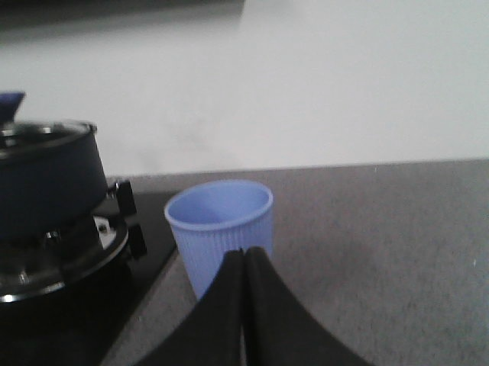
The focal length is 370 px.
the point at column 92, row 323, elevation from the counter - 0 millimetres
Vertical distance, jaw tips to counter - 150 millimetres
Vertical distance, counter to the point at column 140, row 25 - 246 millimetres
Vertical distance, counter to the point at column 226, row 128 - 75 millimetres
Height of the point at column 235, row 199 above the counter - 77 millimetres
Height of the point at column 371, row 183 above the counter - 0 millimetres
